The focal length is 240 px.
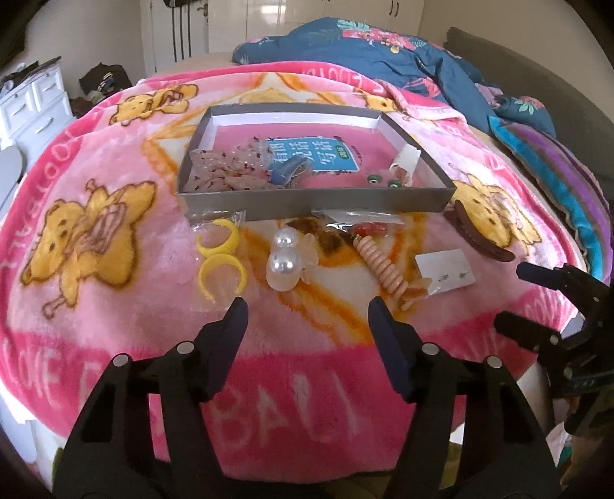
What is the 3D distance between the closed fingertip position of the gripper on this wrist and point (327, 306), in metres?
0.045

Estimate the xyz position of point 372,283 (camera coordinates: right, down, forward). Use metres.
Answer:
(0.054, 0.032, 0.187)

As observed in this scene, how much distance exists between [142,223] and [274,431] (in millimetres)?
219

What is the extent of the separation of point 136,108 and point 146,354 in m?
0.514

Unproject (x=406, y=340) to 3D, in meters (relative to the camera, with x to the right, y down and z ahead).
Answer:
(0.037, 0.035, 0.077)

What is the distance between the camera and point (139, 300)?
14.5cm

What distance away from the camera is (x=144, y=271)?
16.3 centimetres

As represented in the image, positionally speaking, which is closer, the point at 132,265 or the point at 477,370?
the point at 477,370

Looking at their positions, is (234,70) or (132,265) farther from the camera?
(234,70)

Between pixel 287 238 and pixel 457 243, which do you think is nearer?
pixel 287 238

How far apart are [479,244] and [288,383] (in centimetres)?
25.2

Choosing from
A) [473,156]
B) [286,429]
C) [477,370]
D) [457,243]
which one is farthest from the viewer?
[473,156]

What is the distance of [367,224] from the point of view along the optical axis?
0.649 feet

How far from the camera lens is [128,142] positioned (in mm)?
287

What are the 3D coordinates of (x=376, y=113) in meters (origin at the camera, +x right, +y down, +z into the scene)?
(0.126, -0.238, 0.368)

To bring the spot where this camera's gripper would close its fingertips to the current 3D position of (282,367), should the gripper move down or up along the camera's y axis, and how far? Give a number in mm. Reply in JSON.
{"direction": "down", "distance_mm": 45}

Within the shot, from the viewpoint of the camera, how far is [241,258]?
18.6 cm

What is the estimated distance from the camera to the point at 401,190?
0.218 m

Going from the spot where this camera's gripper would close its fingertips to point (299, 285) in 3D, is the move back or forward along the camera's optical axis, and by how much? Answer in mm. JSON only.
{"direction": "forward", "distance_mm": 50}

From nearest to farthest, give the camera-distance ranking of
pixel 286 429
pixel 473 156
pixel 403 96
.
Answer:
pixel 286 429
pixel 473 156
pixel 403 96

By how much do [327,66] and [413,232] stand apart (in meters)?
0.511

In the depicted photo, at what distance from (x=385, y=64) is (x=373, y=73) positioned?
5.8 centimetres

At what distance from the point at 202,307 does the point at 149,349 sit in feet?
0.170

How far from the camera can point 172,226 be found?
0.202 meters

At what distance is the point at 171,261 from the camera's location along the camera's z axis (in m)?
0.176

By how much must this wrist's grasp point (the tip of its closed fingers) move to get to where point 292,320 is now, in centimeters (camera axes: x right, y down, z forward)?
(-1.0, 1.9, 3.1)

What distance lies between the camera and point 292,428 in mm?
114
